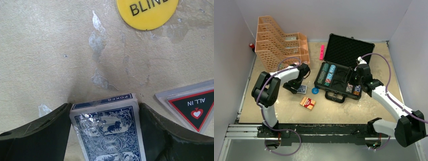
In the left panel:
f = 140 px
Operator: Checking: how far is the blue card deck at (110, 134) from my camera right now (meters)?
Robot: ~0.141 meters
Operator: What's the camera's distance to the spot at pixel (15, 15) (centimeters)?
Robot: ~12.7 centimeters
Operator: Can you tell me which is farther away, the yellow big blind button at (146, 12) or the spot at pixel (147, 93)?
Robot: the spot at pixel (147, 93)
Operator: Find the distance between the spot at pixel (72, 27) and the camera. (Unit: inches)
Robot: ~5.0 inches
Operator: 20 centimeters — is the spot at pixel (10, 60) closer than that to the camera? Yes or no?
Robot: yes
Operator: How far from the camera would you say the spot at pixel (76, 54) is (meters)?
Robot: ~0.135 meters
